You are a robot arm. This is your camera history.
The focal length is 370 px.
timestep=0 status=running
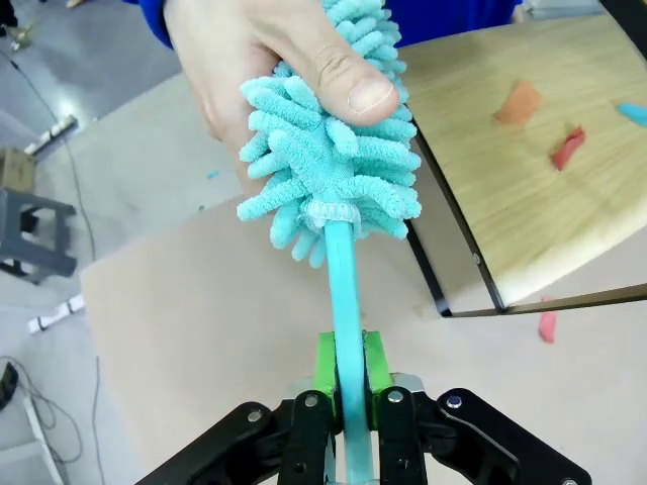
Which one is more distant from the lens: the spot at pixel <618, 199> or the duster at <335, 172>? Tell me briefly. The spot at pixel <618, 199>, by depth.
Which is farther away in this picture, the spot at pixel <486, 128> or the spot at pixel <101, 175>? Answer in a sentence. My answer is the spot at pixel <101, 175>.
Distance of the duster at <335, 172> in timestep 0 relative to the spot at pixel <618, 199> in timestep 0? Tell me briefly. Roughly 235 millimeters.
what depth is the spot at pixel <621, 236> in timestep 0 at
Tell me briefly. About 206 millimeters.
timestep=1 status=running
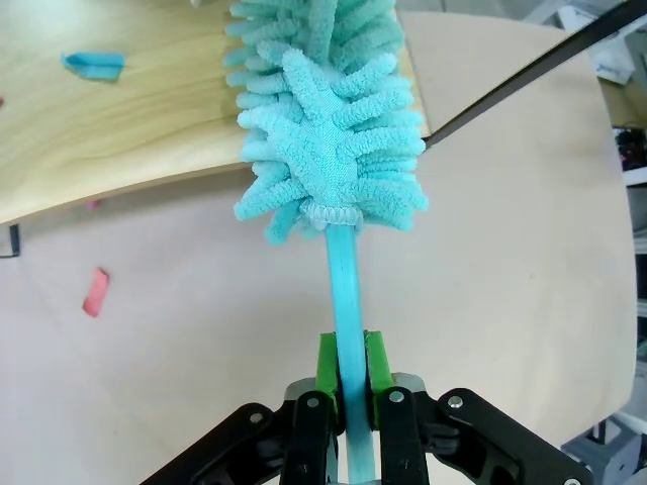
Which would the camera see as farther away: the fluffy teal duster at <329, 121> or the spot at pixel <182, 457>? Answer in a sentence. I'd go with the fluffy teal duster at <329, 121>.
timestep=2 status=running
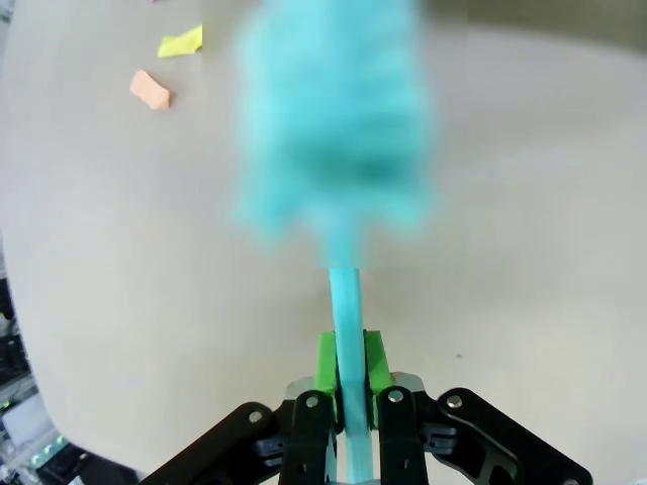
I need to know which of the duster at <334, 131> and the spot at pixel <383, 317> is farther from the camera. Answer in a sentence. The spot at pixel <383, 317> is farther.
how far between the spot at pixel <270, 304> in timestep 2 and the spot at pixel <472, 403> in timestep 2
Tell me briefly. Straight line: 182 millimeters.
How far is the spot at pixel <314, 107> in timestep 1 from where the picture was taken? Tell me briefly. About 101 millimeters.
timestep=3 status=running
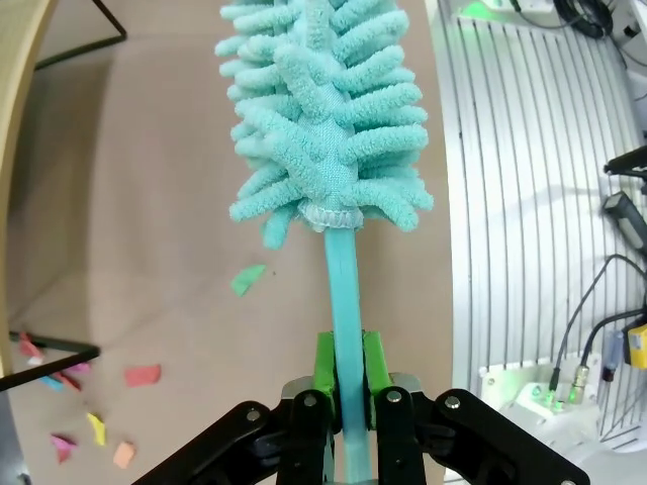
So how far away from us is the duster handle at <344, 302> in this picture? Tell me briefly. Somewhere near 113 millimeters.
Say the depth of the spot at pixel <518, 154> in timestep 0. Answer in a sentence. It's 222 millimeters away.
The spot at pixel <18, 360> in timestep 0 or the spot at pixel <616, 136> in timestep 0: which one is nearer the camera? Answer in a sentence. It looks like the spot at pixel <616, 136> in timestep 0 is nearer.
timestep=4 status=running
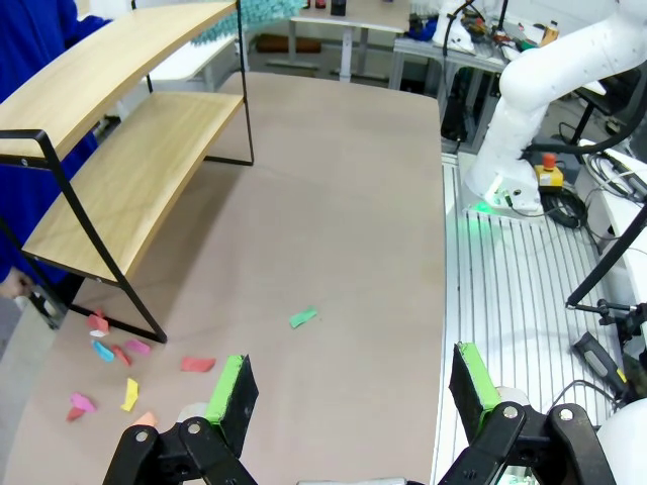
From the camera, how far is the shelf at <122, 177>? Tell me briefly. 469 millimeters.
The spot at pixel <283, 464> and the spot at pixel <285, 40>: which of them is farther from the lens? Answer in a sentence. I'd go with the spot at pixel <285, 40>.
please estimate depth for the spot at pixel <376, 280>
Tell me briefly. 578 millimeters, roughly.
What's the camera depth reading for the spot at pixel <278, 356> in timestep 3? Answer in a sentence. It's about 361 millimeters away.
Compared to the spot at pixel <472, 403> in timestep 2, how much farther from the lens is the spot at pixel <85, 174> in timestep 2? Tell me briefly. 173 millimeters behind.
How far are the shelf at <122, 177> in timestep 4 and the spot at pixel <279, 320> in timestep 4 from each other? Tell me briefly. Around 313 millimeters, point to point.
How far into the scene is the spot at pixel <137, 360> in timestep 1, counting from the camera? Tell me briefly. Approximately 329 millimeters.
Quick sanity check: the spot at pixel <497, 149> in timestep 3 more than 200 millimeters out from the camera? yes
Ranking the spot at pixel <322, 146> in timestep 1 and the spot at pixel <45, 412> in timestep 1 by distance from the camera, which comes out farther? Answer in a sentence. I'd go with the spot at pixel <45, 412> in timestep 1.
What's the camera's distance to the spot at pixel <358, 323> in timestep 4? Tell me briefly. 529 millimeters or so.
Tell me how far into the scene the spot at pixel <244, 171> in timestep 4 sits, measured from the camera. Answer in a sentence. I'd say 724 millimeters.
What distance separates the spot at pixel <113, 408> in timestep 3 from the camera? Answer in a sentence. It's about 355 millimeters away.
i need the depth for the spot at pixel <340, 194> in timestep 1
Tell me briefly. About 108 millimeters from the camera.
